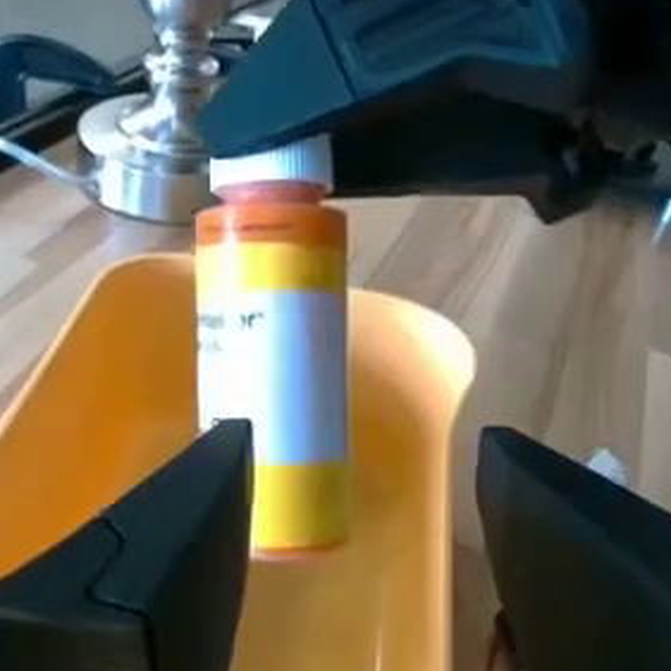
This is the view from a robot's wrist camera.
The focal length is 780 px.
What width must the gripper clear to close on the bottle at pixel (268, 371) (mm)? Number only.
32
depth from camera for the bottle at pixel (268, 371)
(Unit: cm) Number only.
15.7
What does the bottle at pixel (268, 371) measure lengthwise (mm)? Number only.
82
